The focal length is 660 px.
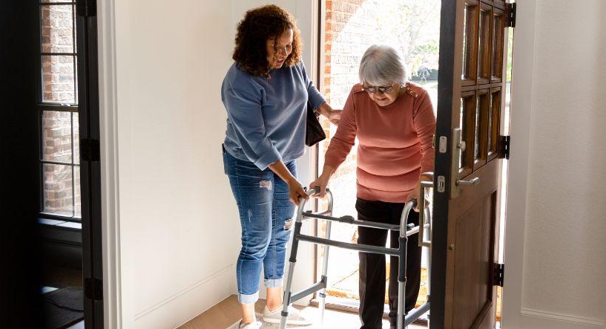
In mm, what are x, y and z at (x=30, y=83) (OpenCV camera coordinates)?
(-1115, -330, 2673)

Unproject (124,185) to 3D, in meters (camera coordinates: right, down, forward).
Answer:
(-0.82, 0.10, 3.02)

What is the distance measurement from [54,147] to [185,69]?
0.86 metres

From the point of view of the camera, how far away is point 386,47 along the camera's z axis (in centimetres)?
279

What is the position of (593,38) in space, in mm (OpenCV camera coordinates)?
(1343, -579, 3082)

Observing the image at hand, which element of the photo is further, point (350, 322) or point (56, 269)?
point (350, 322)

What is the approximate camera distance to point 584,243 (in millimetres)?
3221

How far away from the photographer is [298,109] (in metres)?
3.19

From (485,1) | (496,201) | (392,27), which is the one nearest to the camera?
(485,1)

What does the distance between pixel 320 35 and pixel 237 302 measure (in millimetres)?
1634

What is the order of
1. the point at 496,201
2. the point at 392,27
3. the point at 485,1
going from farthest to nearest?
the point at 392,27 > the point at 496,201 > the point at 485,1

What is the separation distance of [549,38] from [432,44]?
176 cm

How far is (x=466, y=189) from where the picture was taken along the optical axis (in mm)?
2629

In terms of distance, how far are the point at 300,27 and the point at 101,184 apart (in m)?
1.42

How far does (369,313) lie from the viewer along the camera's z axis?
3.18 meters

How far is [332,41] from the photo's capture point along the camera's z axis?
4.11 m

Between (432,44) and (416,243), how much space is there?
229 centimetres

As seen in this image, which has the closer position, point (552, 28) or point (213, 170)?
point (552, 28)

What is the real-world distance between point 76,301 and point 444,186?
182 centimetres

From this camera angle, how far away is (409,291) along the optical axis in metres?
3.11

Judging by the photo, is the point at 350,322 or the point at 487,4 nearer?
the point at 487,4

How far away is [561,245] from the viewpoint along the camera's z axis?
129 inches

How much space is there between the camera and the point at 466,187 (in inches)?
103
